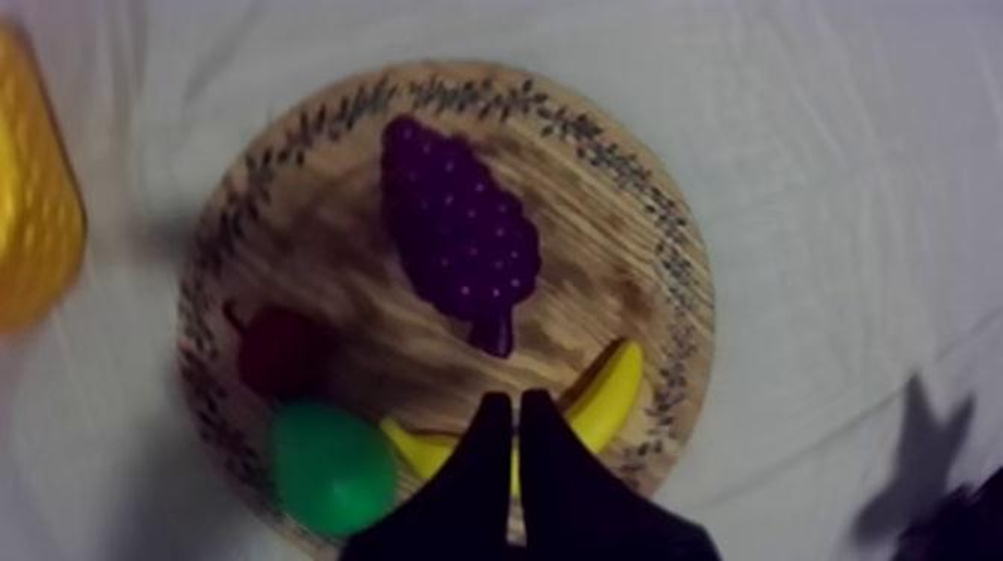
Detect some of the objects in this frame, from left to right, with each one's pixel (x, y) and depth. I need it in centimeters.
- yellow plastic basket: [42, 224], 23.3 cm
- red toy cherry: [284, 352], 27.9 cm
- round wooden board: [294, 223], 31.8 cm
- green toy fruit: [335, 472], 26.4 cm
- dark purple object: [467, 246], 28.6 cm
- yellow toy banana: [600, 412], 31.3 cm

